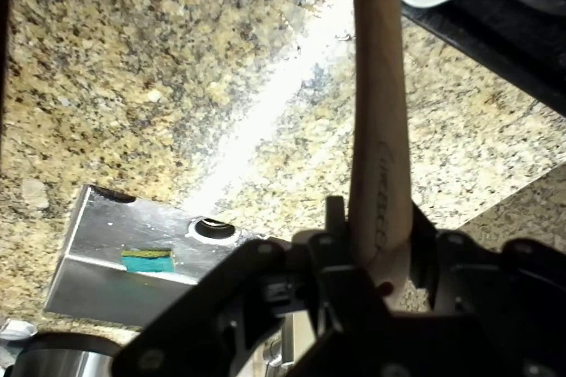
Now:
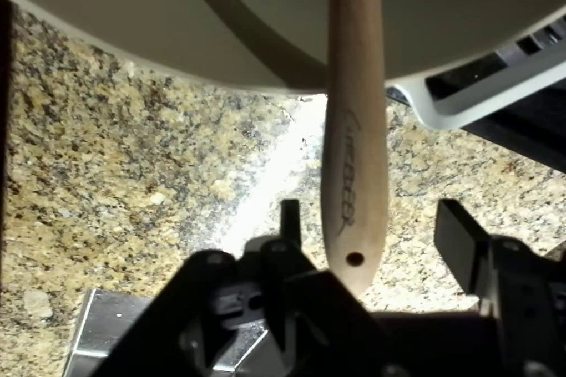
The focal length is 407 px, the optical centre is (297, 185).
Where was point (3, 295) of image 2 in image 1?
[2, 181]
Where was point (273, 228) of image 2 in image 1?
[263, 138]
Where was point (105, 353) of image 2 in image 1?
[96, 260]
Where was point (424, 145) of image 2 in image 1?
[414, 67]
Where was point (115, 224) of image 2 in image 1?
[112, 118]
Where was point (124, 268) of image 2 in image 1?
[119, 165]
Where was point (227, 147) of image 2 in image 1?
[224, 48]
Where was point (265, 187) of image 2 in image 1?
[259, 95]
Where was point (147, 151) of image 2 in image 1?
[146, 44]
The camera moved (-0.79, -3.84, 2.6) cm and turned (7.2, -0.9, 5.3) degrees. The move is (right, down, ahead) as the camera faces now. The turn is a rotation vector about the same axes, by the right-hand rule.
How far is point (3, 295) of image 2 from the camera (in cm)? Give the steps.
Same point in image 1: (2, 181)
Lens distortion: small
With the camera's turn undone = (2, 181) rotated by (-7.2, 0.9, -5.3) degrees = (12, 259)
Parallax in y = 259 − 295 = -36 px
Pixels from centre = 259 − 185 = 74 px
Depth = (focal length × move down − pixels from centre × move ahead) / parallax = (407 × (-3.84) − 74 × 2.6) / (-36) = (-1562.88 − 192.4) / (-36) = -1755.28 / (-36) = 48.8 cm
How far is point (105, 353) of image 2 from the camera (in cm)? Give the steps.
Same point in image 1: (96, 260)
Lens distortion: small
With the camera's turn undone = (96, 260) rotated by (-7.2, 0.9, -5.3) degrees = (107, 332)
Parallax in y = 332 − 353 = -21 px
Pixels from centre = 332 − 185 = 147 px
Depth = (focal length × move down − pixels from centre × move ahead) / parallax = (407 × (-3.84) − 147 × 2.6) / (-21) = (-1562.88 − 382.2) / (-21) = -1945.08 / (-21) = 92.6 cm
